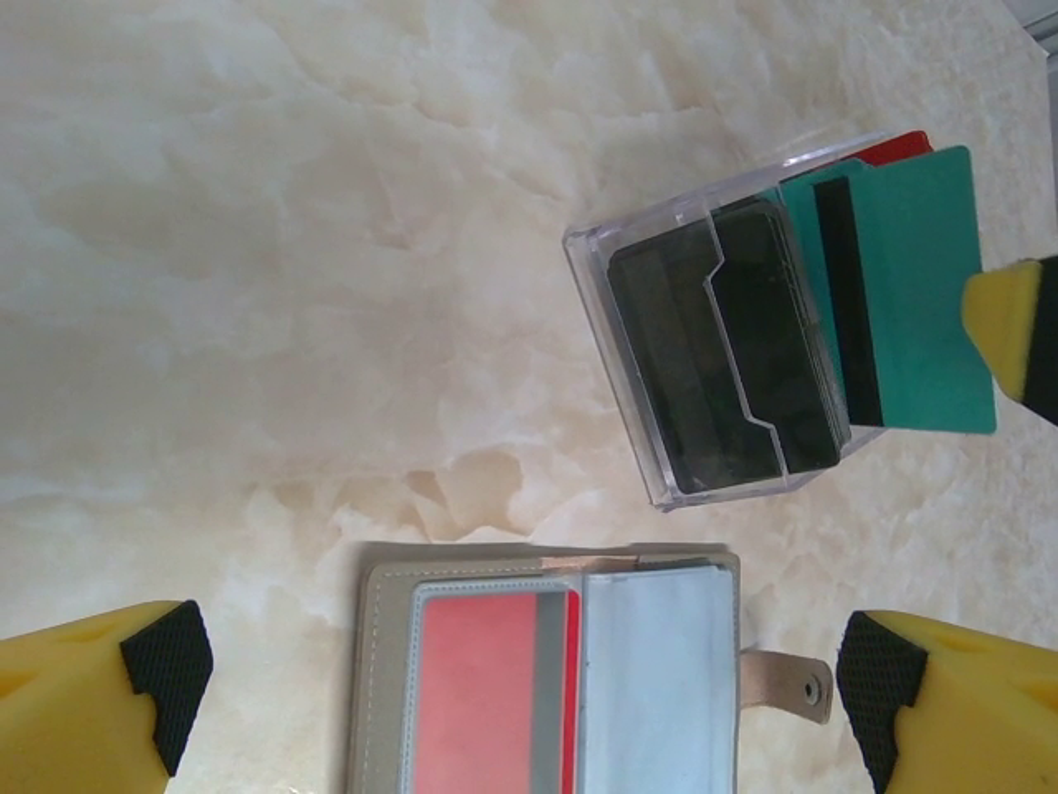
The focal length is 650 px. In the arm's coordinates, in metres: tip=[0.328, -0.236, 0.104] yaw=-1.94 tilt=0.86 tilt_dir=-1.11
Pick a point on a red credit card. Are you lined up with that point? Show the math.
Red credit card: pixel (498, 652)
Where the gripper would land if it went straight down: (303, 576)
Offset right in the image: about 0.054 m
Offset up in the image: about -0.024 m
Image right, in the arm's axes = (cos(yaw), sin(yaw)) = (cos(-1.94), sin(-1.94)) = (-0.361, -0.933)
Image up, in the arm's axes = (-sin(yaw), cos(yaw)) = (0.933, -0.361)
Move = offset right * image right + offset up * image up = 0.054 * (-0.361, -0.933) + (-0.024) * (0.933, -0.361) = (-0.042, -0.042) m
Target = tip + move = (0.328, -0.236) + (-0.042, -0.042) = (0.286, -0.278) m
Distance to move = sqrt((-0.042)^2 + (-0.042)^2) = 0.059 m
Lined up (within 0.02 m)? 0.059 >= 0.02, so no
